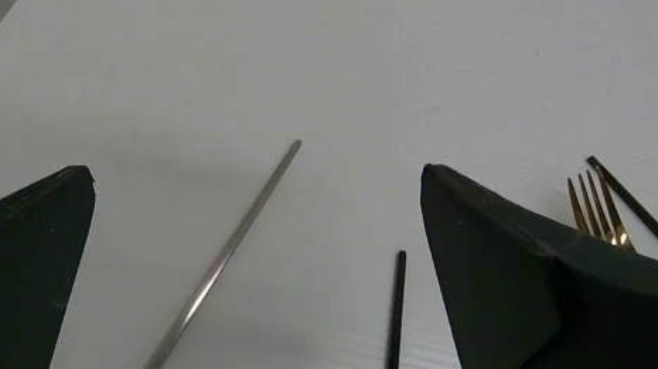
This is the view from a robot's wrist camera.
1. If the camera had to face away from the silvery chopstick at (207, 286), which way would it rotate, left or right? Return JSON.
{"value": "right"}
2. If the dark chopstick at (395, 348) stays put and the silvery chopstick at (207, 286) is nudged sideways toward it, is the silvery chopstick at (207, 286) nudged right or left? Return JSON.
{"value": "right"}
